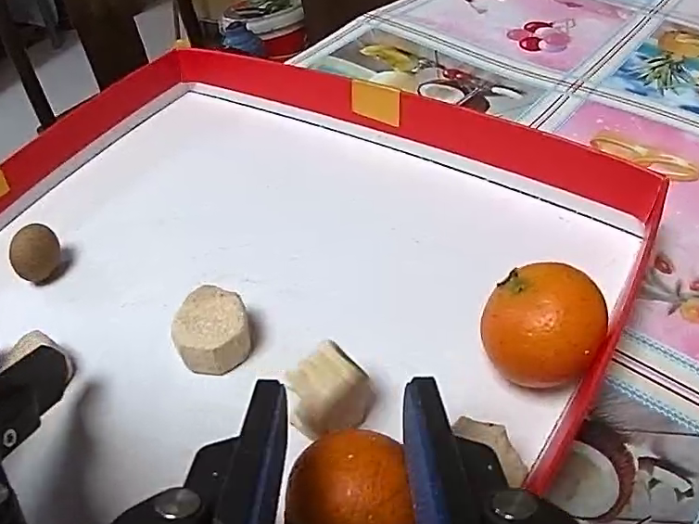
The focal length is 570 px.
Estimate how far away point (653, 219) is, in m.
0.16
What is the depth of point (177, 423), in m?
0.16
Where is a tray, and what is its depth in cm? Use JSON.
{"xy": [364, 214], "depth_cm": 21.5}
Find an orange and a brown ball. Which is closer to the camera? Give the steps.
Orange: pixel (544, 323), depth ≈ 13.6 cm
Brown ball: pixel (34, 251), depth ≈ 20.2 cm
Comparison: 13.6 < 20.2
Answer: orange
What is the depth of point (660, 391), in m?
0.15
